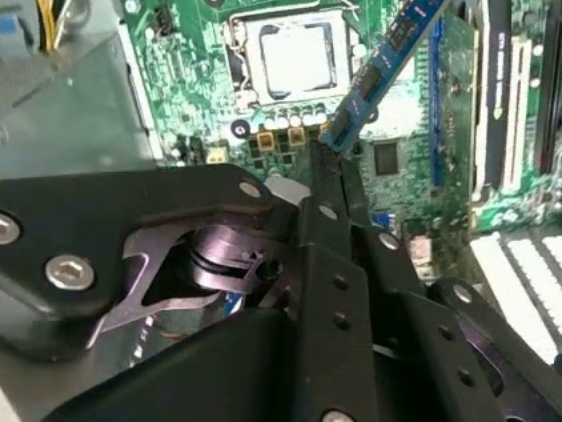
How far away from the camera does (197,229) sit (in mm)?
110

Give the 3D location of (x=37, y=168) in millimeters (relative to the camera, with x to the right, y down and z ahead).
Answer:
(-90, -16, 196)

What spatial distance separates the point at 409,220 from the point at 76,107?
20.6 centimetres

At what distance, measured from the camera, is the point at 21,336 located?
2.79 inches

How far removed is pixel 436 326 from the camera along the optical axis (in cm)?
9.6

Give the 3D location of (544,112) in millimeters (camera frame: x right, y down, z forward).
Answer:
(147, -55, 292)

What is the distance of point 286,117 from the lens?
30.0 centimetres

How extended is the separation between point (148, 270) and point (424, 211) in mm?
258

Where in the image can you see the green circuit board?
(209, 55)

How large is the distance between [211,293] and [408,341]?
0.043 m

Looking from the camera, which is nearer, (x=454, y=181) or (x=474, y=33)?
(x=474, y=33)

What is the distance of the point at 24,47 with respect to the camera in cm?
29.7

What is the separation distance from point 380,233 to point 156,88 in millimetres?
205

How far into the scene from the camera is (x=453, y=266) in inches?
11.53

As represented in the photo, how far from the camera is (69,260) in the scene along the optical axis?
76 millimetres

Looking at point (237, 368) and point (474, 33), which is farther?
point (474, 33)

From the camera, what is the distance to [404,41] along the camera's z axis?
0.561 ft

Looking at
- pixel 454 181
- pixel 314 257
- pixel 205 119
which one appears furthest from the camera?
pixel 205 119
